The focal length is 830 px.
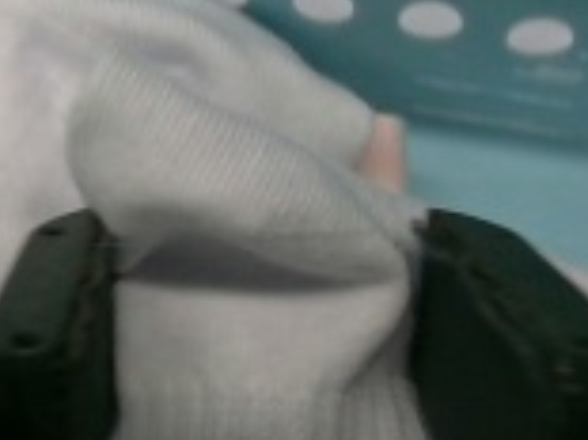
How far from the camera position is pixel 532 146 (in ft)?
0.440

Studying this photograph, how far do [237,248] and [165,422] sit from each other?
18 millimetres

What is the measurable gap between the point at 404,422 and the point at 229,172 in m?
0.031

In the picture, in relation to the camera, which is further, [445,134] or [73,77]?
[445,134]

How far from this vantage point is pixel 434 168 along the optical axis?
132mm

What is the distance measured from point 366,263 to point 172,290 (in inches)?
0.77

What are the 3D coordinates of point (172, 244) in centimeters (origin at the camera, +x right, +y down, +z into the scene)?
(-1.2, 0.2, 8.2)

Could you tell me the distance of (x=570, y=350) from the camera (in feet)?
0.223

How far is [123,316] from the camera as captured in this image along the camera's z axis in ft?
0.270

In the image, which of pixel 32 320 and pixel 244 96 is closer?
pixel 32 320

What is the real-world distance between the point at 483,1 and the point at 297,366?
5.8 centimetres

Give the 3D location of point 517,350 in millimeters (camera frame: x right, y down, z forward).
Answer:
(18, 11, 71)

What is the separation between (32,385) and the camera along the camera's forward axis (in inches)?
2.53

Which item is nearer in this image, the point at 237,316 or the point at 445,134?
the point at 237,316

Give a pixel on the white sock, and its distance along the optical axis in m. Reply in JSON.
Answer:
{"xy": [248, 339], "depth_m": 0.082}

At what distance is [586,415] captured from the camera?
67 millimetres

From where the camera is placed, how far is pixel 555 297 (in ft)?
0.251

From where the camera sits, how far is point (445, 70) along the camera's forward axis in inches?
4.95
